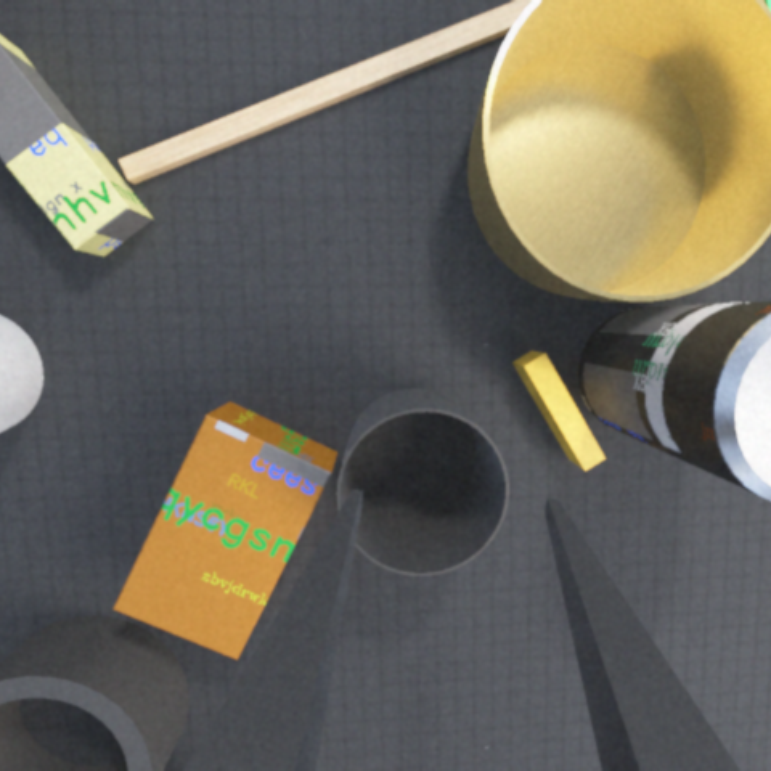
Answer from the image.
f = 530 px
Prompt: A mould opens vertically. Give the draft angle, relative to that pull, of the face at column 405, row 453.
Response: roughly 90°

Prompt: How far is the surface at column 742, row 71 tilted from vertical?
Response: roughly 3°

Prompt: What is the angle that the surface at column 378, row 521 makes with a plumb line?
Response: roughly 1°

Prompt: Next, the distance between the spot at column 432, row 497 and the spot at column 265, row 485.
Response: roughly 8.7 cm

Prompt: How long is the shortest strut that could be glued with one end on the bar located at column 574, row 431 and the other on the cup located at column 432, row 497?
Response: roughly 3.5 cm

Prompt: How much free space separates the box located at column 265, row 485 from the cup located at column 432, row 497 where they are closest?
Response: roughly 0.5 cm

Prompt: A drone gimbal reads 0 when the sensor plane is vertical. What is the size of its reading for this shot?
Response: roughly 83°

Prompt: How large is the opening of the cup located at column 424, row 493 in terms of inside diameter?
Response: roughly 6.6 cm

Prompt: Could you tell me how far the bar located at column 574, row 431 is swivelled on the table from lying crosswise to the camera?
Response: roughly 58°

